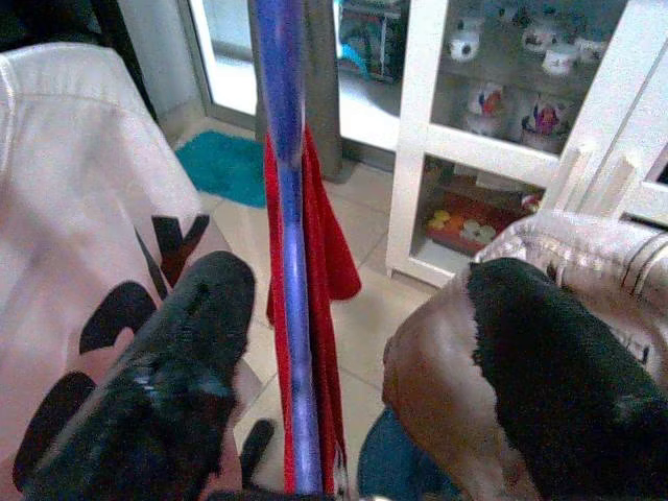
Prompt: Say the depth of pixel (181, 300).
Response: Around 3.0 in.

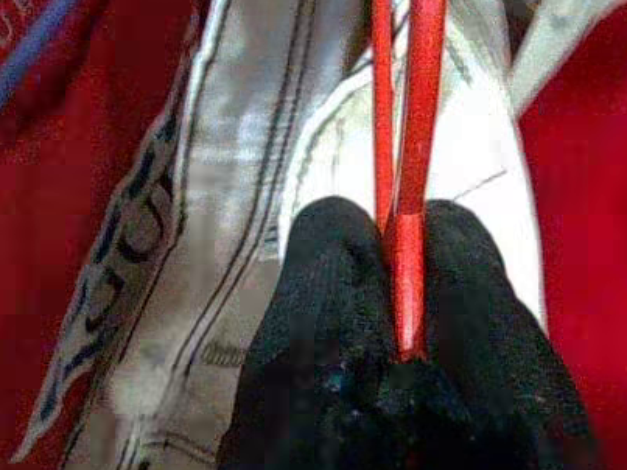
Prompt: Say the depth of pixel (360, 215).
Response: Around 3.4 in.

